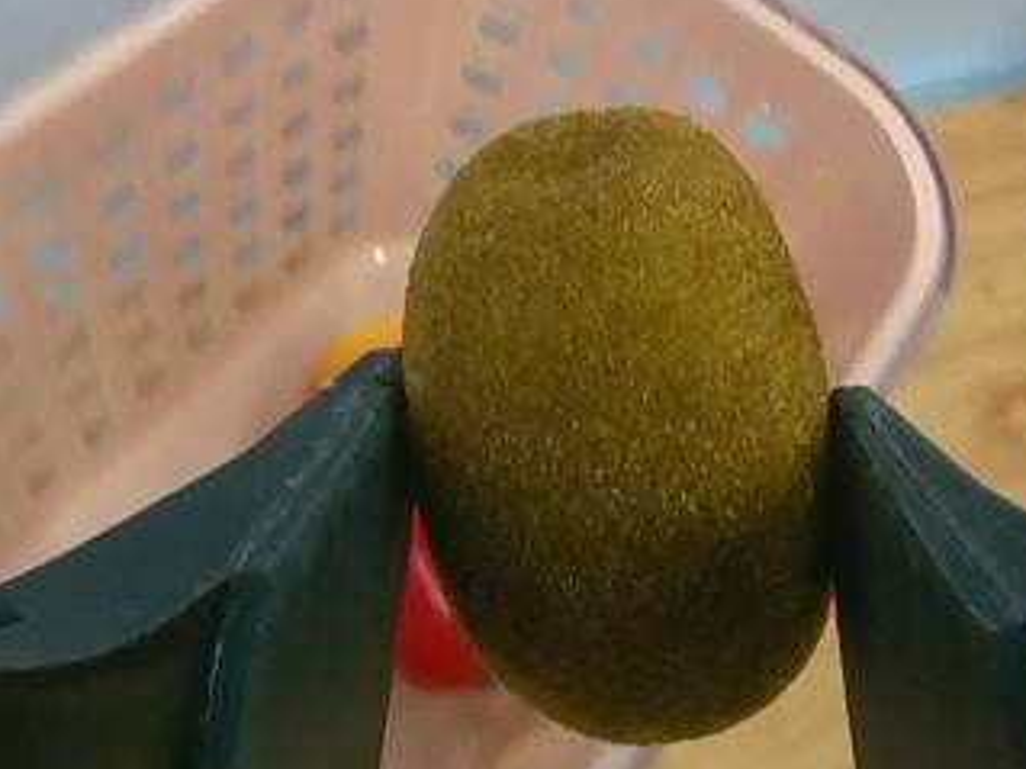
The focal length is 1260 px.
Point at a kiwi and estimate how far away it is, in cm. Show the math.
Pixel: (615, 358)
Edge pixels: (579, 115), (664, 740)
Size in the image = sqrt((664 - 579)**2 + (740 - 115)**2) = 631 px
Physical size ~ 6.6 cm
Depth = focal length * physical size / size in the image = 1260 * 6.6 / 631 = 13.2 cm
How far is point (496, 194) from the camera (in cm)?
13.3
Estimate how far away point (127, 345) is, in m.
0.38
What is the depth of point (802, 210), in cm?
37.1
